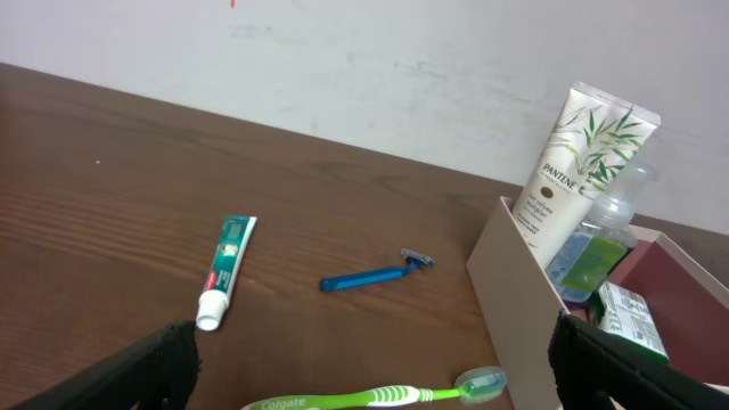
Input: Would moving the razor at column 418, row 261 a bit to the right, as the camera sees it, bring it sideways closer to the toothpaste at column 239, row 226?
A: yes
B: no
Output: B
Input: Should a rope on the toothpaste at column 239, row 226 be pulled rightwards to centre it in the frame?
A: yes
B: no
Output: A
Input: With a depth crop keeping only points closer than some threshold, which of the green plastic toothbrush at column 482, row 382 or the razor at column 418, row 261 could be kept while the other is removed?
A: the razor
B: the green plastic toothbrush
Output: B
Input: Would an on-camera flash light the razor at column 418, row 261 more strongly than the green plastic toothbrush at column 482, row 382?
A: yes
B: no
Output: B
